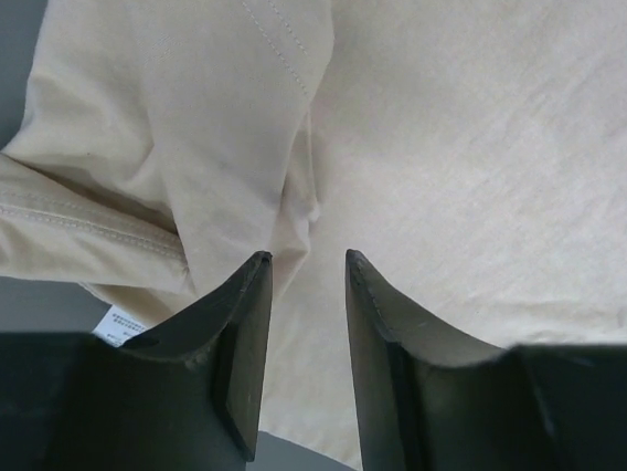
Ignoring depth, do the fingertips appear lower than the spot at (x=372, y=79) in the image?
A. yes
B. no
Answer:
A. yes
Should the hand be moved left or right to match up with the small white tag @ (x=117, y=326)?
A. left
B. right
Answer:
A. left
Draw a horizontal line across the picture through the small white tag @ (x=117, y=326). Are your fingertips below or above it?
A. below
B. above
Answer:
B. above
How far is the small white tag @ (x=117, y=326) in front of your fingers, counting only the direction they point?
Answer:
1.8 centimeters.
